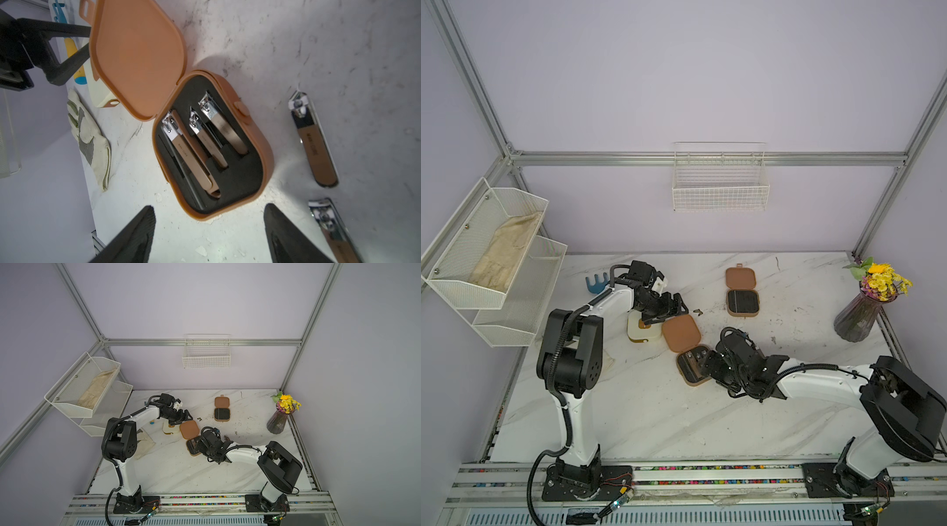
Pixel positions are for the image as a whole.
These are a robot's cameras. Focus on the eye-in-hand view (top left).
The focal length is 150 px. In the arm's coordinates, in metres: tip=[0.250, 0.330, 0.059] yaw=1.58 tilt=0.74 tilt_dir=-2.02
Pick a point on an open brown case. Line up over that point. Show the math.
Open brown case: pixel (228, 145)
Spot straight below the gripper: (233, 191)
Offset right in the image ~ -0.007 m
Offset up in the image ~ 0.034 m
Image right, in the arm's axes = (cos(yaw), sin(yaw)) = (cos(1.58), sin(1.58)) = (-0.009, 1.000)
Image up, in the arm's axes = (-sin(yaw), cos(yaw)) = (-1.000, -0.009)
Move = offset right * image right + offset up * image up = -0.007 * (-0.009, 1.000) + 0.034 * (-1.000, -0.009) = (-0.034, -0.007) m
Goal = tip + move = (0.250, 0.330) + (-0.034, -0.007) = (0.216, 0.323) m
Length of the move = sqrt((-0.034)**2 + (-0.007)**2) = 0.035 m
Lined up already (within 0.02 m)? 0.035 >= 0.02, so no
